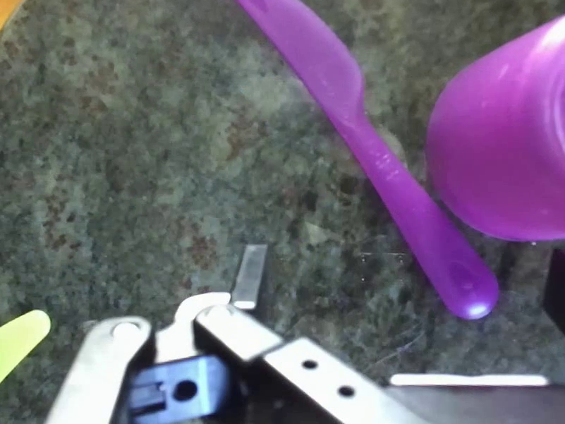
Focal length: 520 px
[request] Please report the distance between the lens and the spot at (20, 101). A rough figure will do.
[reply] Around 9 inches.
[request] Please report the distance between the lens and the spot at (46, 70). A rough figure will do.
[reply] Around 9 inches.
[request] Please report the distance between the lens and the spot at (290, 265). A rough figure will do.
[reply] Around 8 inches.
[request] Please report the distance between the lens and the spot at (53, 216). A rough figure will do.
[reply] Around 9 inches.
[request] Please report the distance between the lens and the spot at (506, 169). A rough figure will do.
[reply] Around 5 inches.
